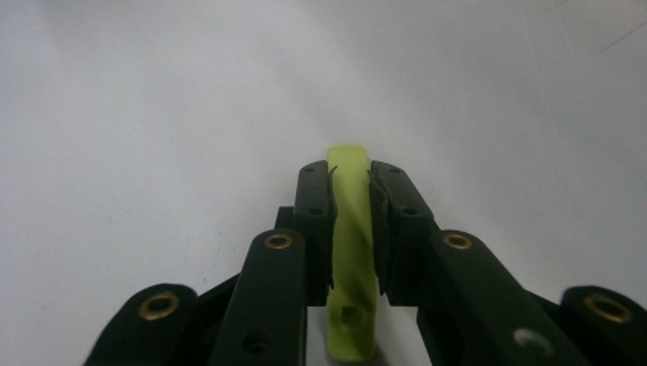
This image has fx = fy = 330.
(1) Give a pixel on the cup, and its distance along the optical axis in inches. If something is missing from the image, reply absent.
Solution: absent
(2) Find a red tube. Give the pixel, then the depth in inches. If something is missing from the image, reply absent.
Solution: absent
(3) What distance separates the thin yellow-green strip from the camera, in inches? Tell me briefly. If something is missing from the image, reply absent.
Solution: The depth of the thin yellow-green strip is 3.3 inches.
